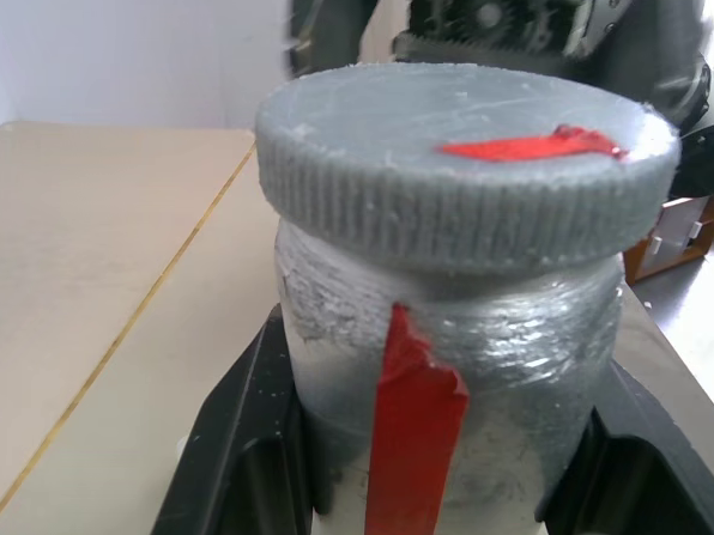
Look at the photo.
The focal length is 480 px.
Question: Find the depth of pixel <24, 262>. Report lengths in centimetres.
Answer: 38.6

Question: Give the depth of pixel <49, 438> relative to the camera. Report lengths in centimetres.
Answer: 25.0

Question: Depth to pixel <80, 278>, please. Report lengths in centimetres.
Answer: 37.0

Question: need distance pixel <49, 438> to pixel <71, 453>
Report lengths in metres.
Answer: 0.018

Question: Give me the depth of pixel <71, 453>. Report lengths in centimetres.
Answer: 24.4

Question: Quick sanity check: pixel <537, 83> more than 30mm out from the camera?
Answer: yes

